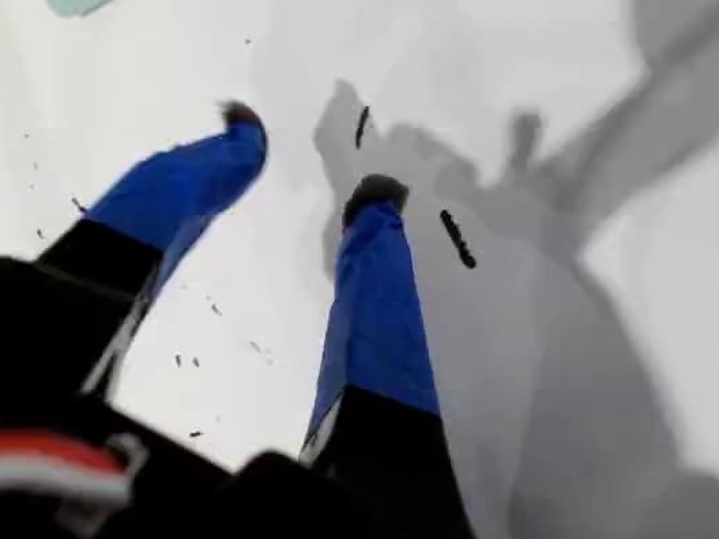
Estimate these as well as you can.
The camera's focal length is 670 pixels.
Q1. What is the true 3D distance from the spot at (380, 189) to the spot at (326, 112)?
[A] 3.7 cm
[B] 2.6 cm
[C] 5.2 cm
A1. [B]

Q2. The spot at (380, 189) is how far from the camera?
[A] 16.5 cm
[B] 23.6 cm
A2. [A]

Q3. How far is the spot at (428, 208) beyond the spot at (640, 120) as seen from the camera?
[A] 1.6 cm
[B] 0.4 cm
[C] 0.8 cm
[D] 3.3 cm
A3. [D]

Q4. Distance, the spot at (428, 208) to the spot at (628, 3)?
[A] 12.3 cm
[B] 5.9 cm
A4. [B]

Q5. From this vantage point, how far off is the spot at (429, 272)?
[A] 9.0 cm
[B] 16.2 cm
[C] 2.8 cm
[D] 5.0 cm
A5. [B]

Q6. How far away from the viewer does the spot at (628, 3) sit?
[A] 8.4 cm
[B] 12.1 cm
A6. [B]

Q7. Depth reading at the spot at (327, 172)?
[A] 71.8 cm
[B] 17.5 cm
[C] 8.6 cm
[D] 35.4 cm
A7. [B]

